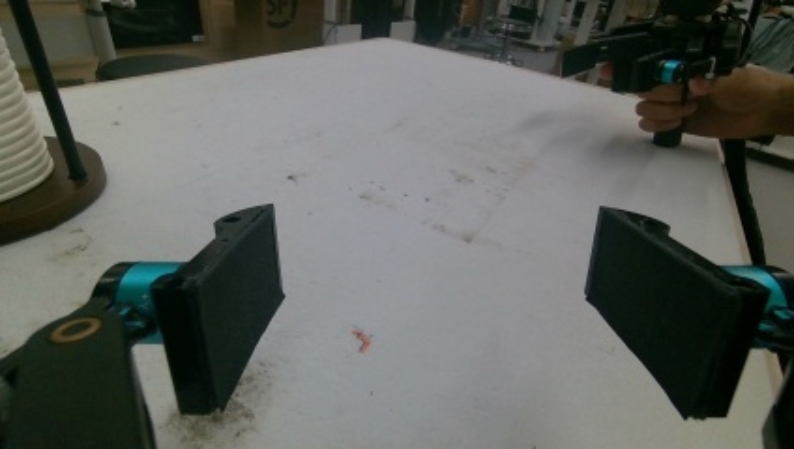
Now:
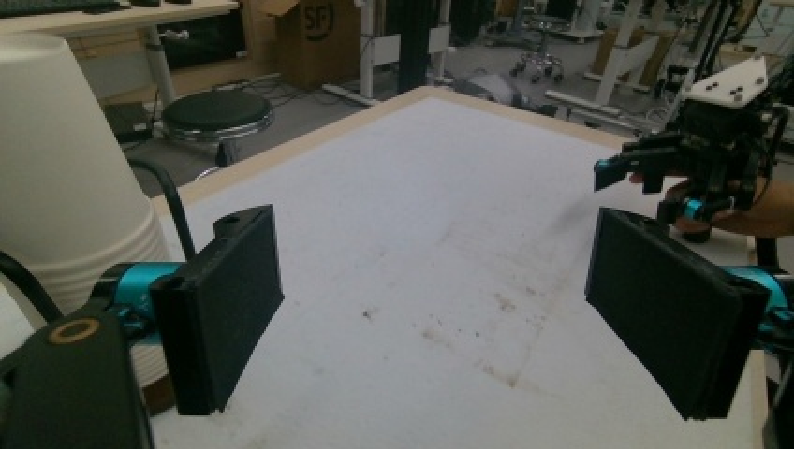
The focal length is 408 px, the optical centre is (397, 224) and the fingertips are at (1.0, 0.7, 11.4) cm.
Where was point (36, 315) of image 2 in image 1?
out of view
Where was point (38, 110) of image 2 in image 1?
out of view
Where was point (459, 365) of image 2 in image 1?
[403, 222]
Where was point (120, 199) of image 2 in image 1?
out of view
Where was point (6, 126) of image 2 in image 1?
out of view
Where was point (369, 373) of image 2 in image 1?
[288, 224]
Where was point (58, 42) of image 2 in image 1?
out of view
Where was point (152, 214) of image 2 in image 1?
out of view
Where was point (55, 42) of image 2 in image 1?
out of view
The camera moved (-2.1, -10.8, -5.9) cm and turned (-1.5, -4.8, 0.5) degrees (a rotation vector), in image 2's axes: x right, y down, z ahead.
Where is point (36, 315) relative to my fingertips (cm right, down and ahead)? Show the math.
Match in image 1: out of view, so can't triangulate
Depth ~ 19.7 cm
Right of the camera ~ -17.6 cm
Down from the camera ~ 4.4 cm
From the fingertips = (right, down, depth) - fingertips = (-17.6, 4.4, 19.7) - (1.0, 0.7, 11.4) = (-18.6, 3.7, 8.3) cm
Between the fingers? no
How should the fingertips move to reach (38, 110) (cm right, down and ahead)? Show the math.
Match in image 1: out of view, so can't triangulate
Depth ~ 16.3 cm
Right of the camera ~ -14.5 cm
Down from the camera ~ -4.6 cm
From the fingertips = (right, down, depth) - fingertips = (-14.5, -4.6, 16.3) - (1.0, 0.7, 11.4) = (-15.5, -5.3, 4.9) cm
Between the fingers? no
